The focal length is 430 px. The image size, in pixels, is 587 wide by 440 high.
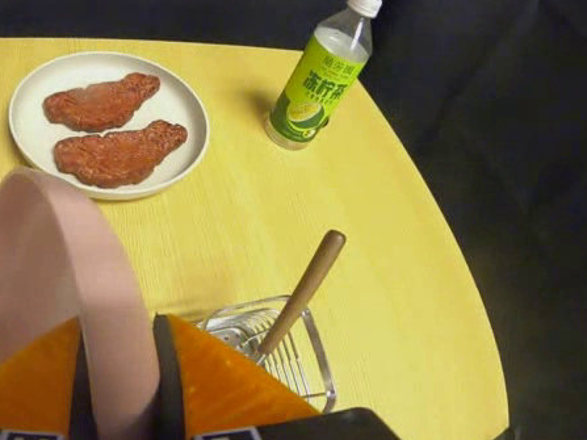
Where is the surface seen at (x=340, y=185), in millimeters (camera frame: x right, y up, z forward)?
(52, 40, 467)

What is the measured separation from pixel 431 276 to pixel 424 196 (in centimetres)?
11.9

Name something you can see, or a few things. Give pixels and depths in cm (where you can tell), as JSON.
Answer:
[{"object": "green bottle", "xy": [322, 72], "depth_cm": 38.3}, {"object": "brown wooden handle", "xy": [305, 290], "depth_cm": 25.1}, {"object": "yellow table", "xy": [393, 275], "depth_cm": 43.4}, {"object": "pink plate", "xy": [53, 275]}, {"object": "small wire basket", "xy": [288, 342]}]

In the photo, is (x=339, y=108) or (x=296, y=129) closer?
(x=296, y=129)

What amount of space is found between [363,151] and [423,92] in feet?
1.452

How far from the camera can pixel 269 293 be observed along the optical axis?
36.5cm

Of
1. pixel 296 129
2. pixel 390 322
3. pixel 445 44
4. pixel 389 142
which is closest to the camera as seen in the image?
pixel 390 322

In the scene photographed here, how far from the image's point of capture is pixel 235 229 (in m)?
0.383

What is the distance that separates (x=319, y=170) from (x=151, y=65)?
8.74 inches

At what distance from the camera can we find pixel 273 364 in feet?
1.095

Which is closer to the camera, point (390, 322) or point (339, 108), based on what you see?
point (390, 322)

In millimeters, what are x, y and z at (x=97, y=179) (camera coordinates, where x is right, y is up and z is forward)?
(-162, 37, 330)

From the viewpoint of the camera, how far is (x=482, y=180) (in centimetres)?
85.3

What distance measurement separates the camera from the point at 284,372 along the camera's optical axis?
33.3 cm

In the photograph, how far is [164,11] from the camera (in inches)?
21.20

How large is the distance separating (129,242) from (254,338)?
0.135 metres

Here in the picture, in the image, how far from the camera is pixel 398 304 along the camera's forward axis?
1.372 feet

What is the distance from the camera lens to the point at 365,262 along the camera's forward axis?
42.7 cm
